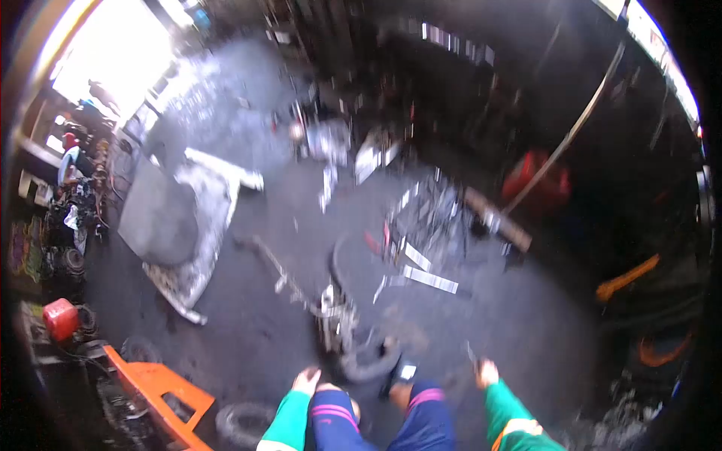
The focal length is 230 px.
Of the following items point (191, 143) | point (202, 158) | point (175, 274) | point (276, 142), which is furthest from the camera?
point (191, 143)

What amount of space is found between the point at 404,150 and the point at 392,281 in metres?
0.768

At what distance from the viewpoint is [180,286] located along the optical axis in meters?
1.051

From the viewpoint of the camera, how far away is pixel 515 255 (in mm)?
1132

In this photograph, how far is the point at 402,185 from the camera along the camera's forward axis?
4.252ft

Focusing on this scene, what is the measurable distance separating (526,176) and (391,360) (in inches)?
46.69

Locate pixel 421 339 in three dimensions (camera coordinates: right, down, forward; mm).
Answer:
(332, 602, 1106)

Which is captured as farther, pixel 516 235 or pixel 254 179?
pixel 254 179

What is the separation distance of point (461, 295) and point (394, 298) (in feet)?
1.250

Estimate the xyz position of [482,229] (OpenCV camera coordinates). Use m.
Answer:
(0.685, 0.016, 1.164)

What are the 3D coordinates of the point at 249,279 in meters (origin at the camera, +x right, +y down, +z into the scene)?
(-0.590, 0.286, 1.138)

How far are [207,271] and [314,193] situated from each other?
0.790 m

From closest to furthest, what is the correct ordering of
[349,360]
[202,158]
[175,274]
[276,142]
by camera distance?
[349,360], [175,274], [202,158], [276,142]

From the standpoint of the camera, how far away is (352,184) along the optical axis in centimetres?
132.6

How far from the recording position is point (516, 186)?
1.028 m

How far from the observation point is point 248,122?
60.92 inches

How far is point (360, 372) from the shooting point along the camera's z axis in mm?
960

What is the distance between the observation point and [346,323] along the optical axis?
973 mm

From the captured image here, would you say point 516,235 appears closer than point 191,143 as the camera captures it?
Yes

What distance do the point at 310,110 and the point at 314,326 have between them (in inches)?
54.79

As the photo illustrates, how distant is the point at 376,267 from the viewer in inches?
47.31

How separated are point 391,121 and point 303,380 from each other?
142.3 cm

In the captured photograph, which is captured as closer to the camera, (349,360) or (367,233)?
(349,360)
